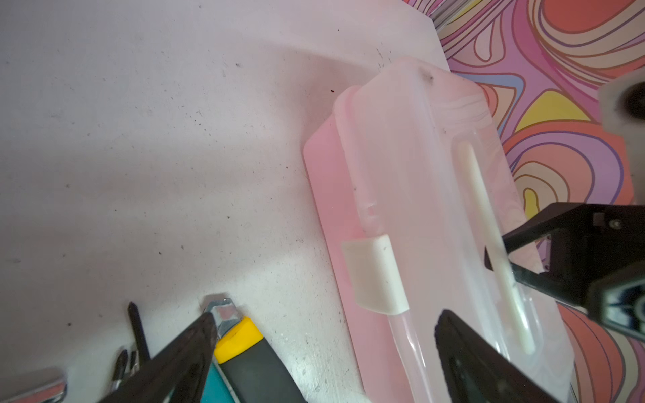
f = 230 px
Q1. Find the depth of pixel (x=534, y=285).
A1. 15.1 cm

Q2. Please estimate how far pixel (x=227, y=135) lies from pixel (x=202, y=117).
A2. 2.3 cm

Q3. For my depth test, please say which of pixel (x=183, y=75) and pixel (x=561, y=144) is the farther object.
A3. Pixel (x=561, y=144)

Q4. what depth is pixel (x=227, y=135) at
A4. 19.4 cm

